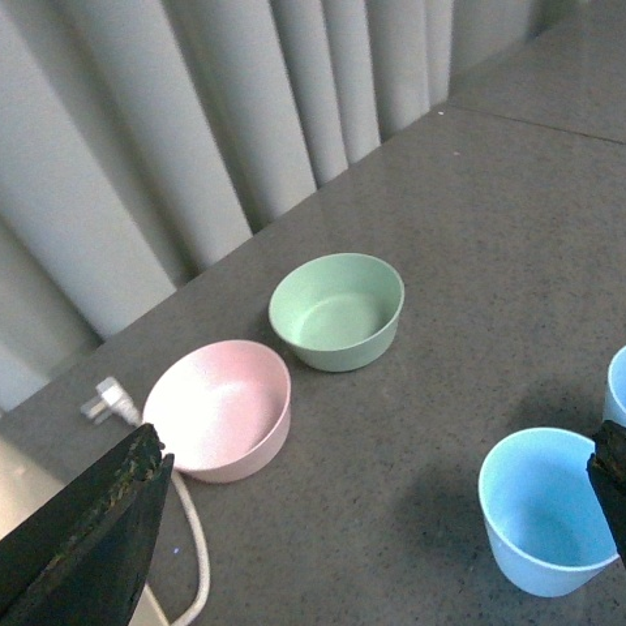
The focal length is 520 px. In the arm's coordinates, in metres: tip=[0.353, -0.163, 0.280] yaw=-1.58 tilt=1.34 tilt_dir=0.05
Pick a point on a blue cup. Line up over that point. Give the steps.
Blue cup: at (551, 540)
Spot straight below the gripper: below the image
Error right in the image ≈ 0.086 m
Error up in the image ≈ 0.082 m
Image right, in the arm's axes = (cos(yaw), sin(yaw)) = (cos(-1.58), sin(-1.58)) = (-0.009, -1.000)
Image up, in the arm's axes = (-sin(yaw), cos(yaw)) = (1.000, -0.009)
Move = error right × image right + error up × image up = 0.086 × (-0.009, -1.000) + 0.082 × (1.000, -0.009) = (0.081, -0.087) m
Goal = tip + move = (0.353, -0.163) + (0.081, -0.087) = (0.434, -0.250) m
Distance to move = √(0.081² + (-0.087)²) = 0.119 m
Lined up before moving (within 0.02 m)? 0.119 ≥ 0.02, so no
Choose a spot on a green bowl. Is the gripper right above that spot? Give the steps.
Green bowl: at (337, 307)
Spot straight below the gripper: below the image
Error right in the image ≈ -0.045 m
Error up in the image ≈ 0.312 m
Image right, in the arm's axes = (cos(yaw), sin(yaw)) = (cos(-1.58), sin(-1.58)) = (-0.009, -1.000)
Image up, in the arm's axes = (-sin(yaw), cos(yaw)) = (1.000, -0.009)
Move = error right × image right + error up × image up = -0.045 × (-0.009, -1.000) + 0.312 × (1.000, -0.009) = (0.312, 0.042) m
Goal = tip + move = (0.353, -0.163) + (0.312, 0.042) = (0.665, -0.121) m
Distance to move = √(0.312² + 0.042²) = 0.315 m
Lined up (within 0.02 m)? 0.315 ≥ 0.02, so no
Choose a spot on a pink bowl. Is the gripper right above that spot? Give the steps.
Pink bowl: at (218, 407)
Spot straight below the gripper: below the image
Error right in the image ≈ -0.149 m
Error up in the image ≈ 0.211 m
Image right, in the arm's axes = (cos(yaw), sin(yaw)) = (cos(-1.58), sin(-1.58)) = (-0.009, -1.000)
Image up, in the arm's axes = (-sin(yaw), cos(yaw)) = (1.000, -0.009)
Move = error right × image right + error up × image up = -0.149 × (-0.009, -1.000) + 0.211 × (1.000, -0.009) = (0.212, 0.147) m
Goal = tip + move = (0.353, -0.163) + (0.212, 0.147) = (0.565, -0.016) m
Distance to move = √(0.212² + 0.147²) = 0.258 m
Lined up (within 0.02 m)? 0.258 ≥ 0.02, so no
